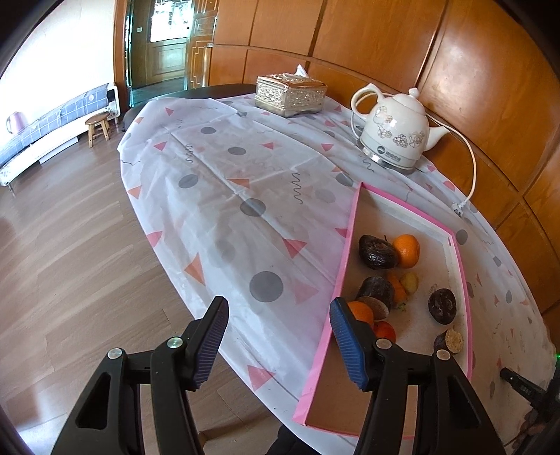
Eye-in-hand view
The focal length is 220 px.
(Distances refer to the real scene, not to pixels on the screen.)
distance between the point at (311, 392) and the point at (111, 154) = 177.2 cm
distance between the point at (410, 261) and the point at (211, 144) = 35.3 cm
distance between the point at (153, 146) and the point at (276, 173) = 23.3 cm
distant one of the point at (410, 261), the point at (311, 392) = The point at (410, 261)
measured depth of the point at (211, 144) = 33.5 cm
